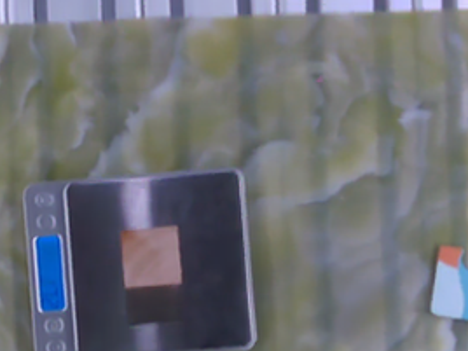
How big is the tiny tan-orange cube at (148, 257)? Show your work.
Real span ≈ 3.0 cm
Edges: (122, 259), (178, 255)
Apparent span = √((178 - 122)² + (259 - 255)²) = 56 px
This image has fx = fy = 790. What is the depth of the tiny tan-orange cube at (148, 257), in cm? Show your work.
Depth = focal length × real span / apparent span = 790 × 3.0 / 56 = 42.3 cm
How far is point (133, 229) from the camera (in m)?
0.42
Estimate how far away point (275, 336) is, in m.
0.47
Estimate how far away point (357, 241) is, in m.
0.47
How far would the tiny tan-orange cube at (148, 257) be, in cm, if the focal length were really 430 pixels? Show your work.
Depth = focal length × real span / apparent span = 430 × 3.0 / 56 = 23.0 cm
